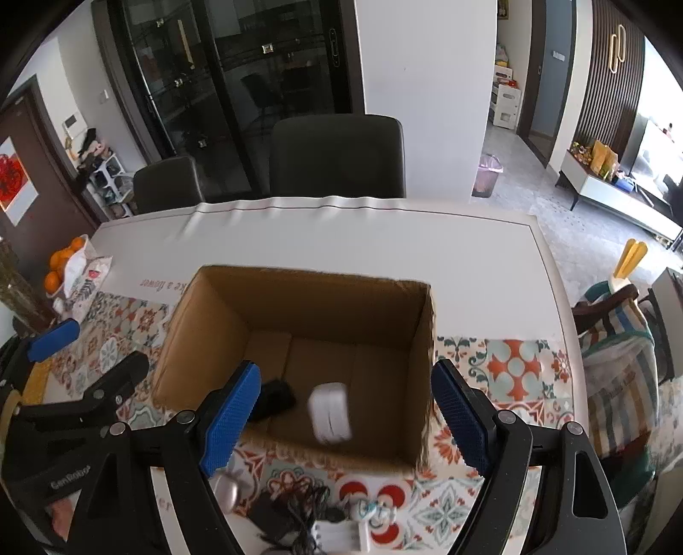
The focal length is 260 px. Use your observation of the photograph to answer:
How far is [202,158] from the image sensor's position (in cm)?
148.0

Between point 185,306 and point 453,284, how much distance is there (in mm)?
359

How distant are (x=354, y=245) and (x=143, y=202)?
77.7 cm

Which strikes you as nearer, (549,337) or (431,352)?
(431,352)

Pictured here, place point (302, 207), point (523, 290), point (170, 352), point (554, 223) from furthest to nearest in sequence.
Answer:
point (554, 223) → point (302, 207) → point (523, 290) → point (170, 352)

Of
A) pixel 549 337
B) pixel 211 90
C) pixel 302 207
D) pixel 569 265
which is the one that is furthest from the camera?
pixel 569 265

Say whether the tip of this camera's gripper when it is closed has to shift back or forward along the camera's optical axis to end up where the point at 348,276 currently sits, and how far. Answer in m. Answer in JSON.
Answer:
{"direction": "forward", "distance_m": 0.091}

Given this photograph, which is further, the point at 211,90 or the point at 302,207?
the point at 211,90

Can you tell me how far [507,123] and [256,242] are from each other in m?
3.496

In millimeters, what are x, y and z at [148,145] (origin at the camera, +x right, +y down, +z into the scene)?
(-1380, -1041, 1229)

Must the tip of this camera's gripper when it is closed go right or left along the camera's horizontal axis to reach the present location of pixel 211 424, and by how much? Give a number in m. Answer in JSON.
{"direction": "left", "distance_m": 0.044}

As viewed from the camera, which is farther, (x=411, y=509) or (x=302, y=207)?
(x=302, y=207)

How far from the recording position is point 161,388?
0.186 metres

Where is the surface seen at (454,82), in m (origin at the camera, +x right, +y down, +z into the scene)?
(0.478, -0.930, 0.801)

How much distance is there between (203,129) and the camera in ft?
4.231

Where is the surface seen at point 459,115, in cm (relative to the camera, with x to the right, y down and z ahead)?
(53.4, -83.4, 94.0)

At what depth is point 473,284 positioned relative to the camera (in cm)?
37.7

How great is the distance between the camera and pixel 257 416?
280mm

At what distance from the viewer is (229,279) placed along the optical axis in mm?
246

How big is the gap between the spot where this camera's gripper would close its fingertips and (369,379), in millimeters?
190

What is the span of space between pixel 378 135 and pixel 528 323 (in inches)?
20.71

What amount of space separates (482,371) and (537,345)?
106mm

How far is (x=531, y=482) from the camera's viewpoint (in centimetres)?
20.5

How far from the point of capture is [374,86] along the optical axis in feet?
2.943

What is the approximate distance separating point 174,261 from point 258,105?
3.816 feet

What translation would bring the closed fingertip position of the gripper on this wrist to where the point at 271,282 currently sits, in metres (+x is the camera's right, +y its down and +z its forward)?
(-0.070, -0.047, 0.109)

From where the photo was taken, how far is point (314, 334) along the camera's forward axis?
32.6cm
